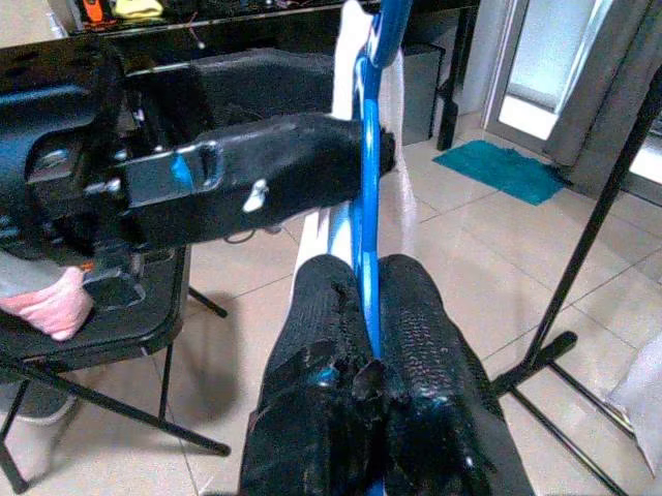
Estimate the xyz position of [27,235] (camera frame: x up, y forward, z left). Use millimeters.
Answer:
(3, 100, 74)

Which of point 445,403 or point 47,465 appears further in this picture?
point 47,465

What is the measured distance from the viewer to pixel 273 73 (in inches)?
5.45

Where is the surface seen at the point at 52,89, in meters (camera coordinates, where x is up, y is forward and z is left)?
(0.037, 0.098, 0.066)

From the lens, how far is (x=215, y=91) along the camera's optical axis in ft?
0.45

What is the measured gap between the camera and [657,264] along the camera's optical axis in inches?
47.06

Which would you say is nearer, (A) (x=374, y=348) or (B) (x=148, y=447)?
(A) (x=374, y=348)

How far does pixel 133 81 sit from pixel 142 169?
0.05 m

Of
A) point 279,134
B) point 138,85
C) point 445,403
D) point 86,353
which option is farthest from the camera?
point 86,353

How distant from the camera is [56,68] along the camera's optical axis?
105mm

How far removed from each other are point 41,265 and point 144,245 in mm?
35

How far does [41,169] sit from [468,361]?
100mm

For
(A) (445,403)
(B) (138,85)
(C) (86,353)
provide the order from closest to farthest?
(A) (445,403)
(B) (138,85)
(C) (86,353)

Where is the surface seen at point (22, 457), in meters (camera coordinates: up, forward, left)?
(-0.472, 0.926, 0.688)

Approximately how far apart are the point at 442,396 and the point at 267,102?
11.6 cm

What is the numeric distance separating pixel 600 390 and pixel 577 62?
3.729ft

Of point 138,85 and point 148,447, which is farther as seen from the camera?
point 148,447

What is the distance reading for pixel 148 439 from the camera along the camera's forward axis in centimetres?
93.7

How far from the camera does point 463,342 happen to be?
2.85 inches

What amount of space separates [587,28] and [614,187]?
0.97 m

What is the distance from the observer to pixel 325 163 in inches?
3.94

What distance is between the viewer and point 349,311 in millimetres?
77

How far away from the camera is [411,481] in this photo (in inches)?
2.38
